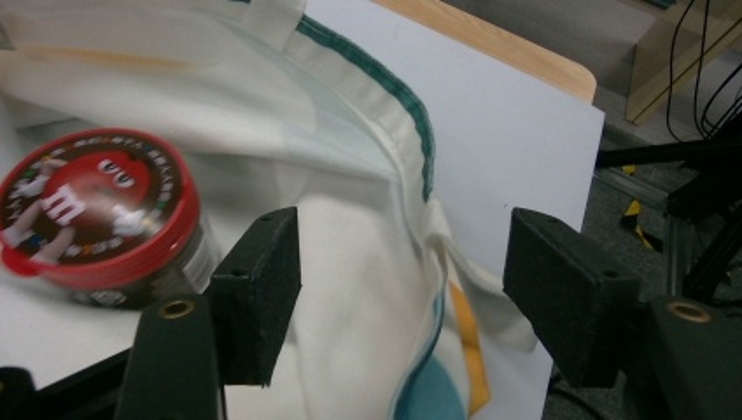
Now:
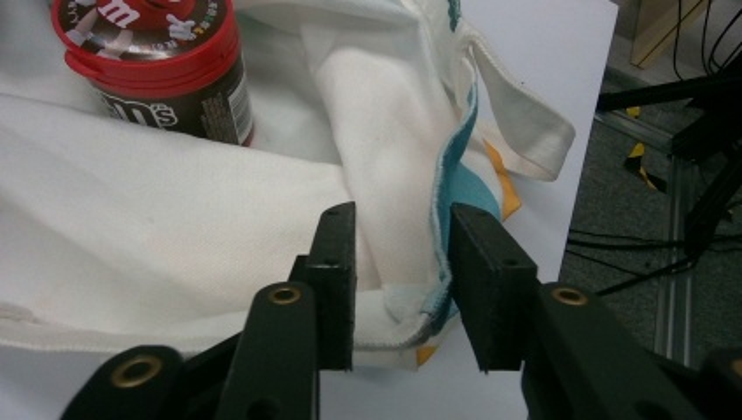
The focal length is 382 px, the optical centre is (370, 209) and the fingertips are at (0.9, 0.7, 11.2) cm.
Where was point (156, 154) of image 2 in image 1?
[92, 348]
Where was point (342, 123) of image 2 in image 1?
[303, 297]
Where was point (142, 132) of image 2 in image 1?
[84, 318]
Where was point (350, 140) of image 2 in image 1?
[310, 321]
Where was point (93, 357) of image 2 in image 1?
out of view
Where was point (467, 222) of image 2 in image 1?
out of view
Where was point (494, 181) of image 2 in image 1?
[461, 368]
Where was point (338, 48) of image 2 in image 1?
[309, 193]
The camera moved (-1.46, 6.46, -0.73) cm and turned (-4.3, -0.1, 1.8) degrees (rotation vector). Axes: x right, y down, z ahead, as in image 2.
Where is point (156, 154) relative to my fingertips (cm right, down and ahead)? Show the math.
In image 1: (92, 348)
Lens distortion: small
With the camera's turn undone = (92, 348) rotated by (4.3, 0.1, -1.8) degrees = (104, 325)
Disparity in y = 325 − 154 = 171 px
Pixels from centre = 325 − 209 = 116 px
Depth = (focal length × move down − pixels from centre × move ahead) / disparity = (382 × 6.46 − 116 × (-0.73)) / 171 = (2467.72 − (-84.68)) / 171 = 2552.4 / 171 = 14.9 cm
Right of the camera = (x − centre x) × depth / focal length = (156 − 370) × 14.9 / 382 = -8.3 cm
Down from the camera = (y − centre y) × depth / focal length = (154 − 209) × 14.9 / 382 = -2.1 cm
Offset = (right, down, depth) − fingertips = (-8.3, -2.1, 14.9) − (0.9, 0.7, 11.2) = (-9.2, -2.8, 3.7) cm
Would the fingertips close on that exact spot? no
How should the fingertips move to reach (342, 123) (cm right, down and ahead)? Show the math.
In image 1: (303, 297)
Lens distortion: small
With the camera's turn undone = (303, 297) rotated by (4.3, 0.1, -1.8) degrees = (307, 269)
Disparity in y = 269 − 123 = 146 px
Pixels from centre = 269 − 209 = 60 px
Depth = (focal length × move down − pixels from centre × move ahead) / disparity = (382 × 6.46 − 60 × (-0.73)) / 146 = (2467.72 − (-43.8)) / 146 = 2511.52 / 146 = 17.2 cm
Right of the camera = (x − centre x) × depth / focal length = (342 − 370) × 17.2 / 382 = -1.3 cm
Down from the camera = (y − centre y) × depth / focal length = (123 − 209) × 17.2 / 382 = -3.9 cm
Offset = (right, down, depth) − fingertips = (-1.3, -3.9, 17.2) − (0.9, 0.7, 11.2) = (-2.2, -4.6, 6.0) cm
Would the fingertips close on that exact spot? no
